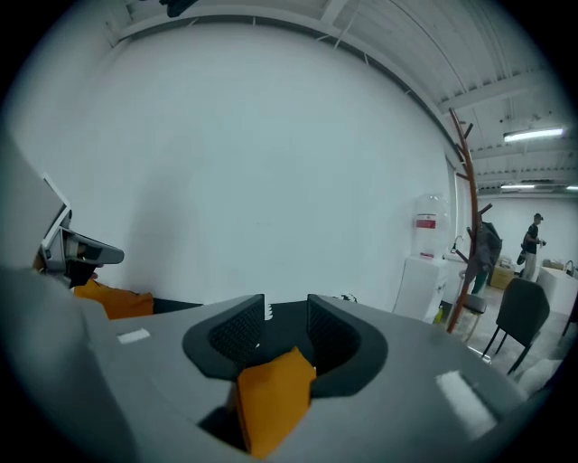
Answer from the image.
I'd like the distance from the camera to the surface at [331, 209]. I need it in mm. 638
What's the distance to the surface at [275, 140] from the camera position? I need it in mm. 548
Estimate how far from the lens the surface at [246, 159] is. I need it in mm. 522
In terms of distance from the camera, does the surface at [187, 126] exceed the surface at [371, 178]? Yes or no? no
